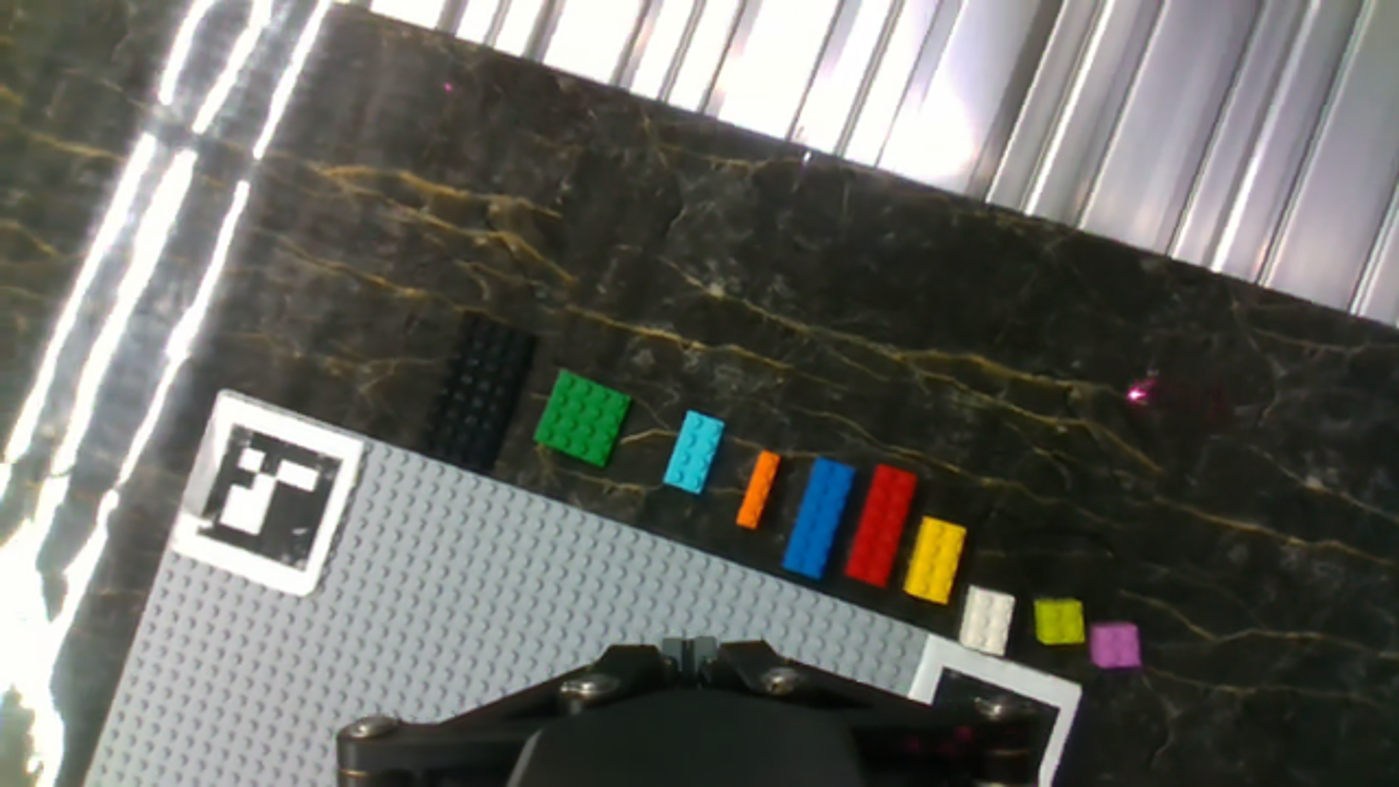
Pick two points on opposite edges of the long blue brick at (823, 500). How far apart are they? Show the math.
Actual size ≈ 4.7 cm
Endpoints: (801, 573), (836, 462)
Size in pixels = √((836 - 801)² + (573 - 462)²) = 116 px
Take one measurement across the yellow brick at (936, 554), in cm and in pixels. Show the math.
Actual size ≈ 3.1 cm
Endpoints: (925, 597), (945, 523)
Size in pixels = √((945 - 925)² + (597 - 523)²) = 77 px
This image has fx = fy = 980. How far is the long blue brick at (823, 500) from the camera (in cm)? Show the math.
Depth = focal length · actual size / size in pixels = 980 · 4.7 / 116 = 39.7 cm
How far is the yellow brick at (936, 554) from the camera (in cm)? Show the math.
Depth = focal length · actual size / size in pixels = 980 · 3.1 / 77 = 39.5 cm
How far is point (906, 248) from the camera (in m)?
0.418
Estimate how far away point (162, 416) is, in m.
0.426
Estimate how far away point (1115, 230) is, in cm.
41.6
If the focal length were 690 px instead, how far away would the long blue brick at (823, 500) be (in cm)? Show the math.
Depth = focal length · actual size / size in pixels = 690 · 4.7 / 116 = 28.0 cm
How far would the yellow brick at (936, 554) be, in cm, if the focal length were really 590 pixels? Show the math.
Depth = focal length · actual size / size in pixels = 590 · 3.1 / 77 = 23.8 cm
